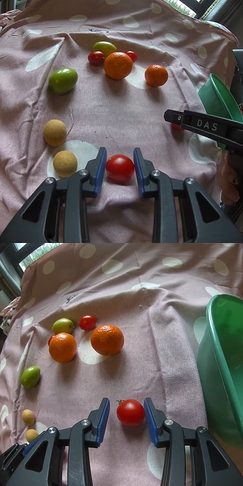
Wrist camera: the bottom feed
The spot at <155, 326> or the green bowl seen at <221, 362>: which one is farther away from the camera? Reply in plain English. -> the spot at <155, 326>
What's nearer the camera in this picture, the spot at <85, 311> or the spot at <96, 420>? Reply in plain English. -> Looks like the spot at <96, 420>.
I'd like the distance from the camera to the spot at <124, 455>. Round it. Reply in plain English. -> 10 centimetres from the camera.
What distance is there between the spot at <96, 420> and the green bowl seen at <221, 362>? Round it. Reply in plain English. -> roughly 10 centimetres
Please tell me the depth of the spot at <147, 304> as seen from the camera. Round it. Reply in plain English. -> Close to 17 centimetres.
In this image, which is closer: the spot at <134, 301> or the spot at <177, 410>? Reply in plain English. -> Closer: the spot at <177, 410>
